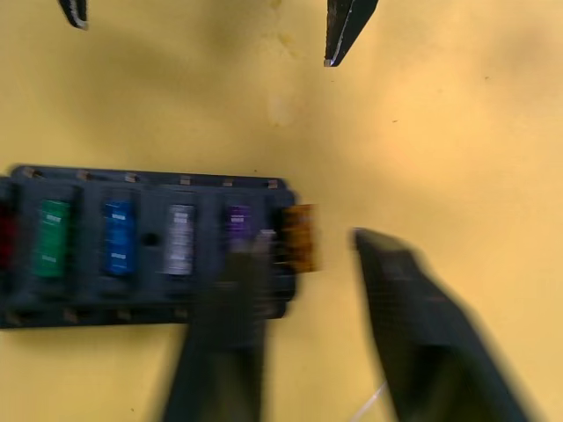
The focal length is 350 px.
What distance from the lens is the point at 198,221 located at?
0.339 ft

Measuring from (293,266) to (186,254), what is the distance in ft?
0.11

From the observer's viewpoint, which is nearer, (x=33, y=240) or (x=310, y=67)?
(x=33, y=240)

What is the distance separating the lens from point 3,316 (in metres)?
0.09

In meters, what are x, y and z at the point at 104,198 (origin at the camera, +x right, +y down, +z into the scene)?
(-0.051, -0.004, 0.098)

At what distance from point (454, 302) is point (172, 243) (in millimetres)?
74

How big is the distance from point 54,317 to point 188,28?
0.12 metres

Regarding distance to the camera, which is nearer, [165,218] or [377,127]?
[165,218]

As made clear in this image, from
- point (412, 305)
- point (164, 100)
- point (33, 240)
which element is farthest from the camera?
point (164, 100)

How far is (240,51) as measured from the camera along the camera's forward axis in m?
0.14

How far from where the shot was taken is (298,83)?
5.77 inches

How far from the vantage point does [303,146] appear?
14.3 centimetres

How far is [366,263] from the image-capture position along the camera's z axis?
93 millimetres

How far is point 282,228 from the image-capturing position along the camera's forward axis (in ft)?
0.37

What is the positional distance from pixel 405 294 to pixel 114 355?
0.08 m

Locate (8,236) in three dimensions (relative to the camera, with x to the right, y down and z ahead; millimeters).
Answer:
(-74, 7, 90)

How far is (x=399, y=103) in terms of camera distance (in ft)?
0.51

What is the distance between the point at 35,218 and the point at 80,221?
0.037ft

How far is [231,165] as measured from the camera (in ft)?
0.44

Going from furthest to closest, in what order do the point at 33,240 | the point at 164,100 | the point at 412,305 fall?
1. the point at 164,100
2. the point at 33,240
3. the point at 412,305

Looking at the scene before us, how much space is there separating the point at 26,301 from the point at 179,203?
0.155ft

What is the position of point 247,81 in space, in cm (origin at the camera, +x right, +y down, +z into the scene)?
(-1.4, -5.4, 14.2)

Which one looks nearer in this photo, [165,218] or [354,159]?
[165,218]
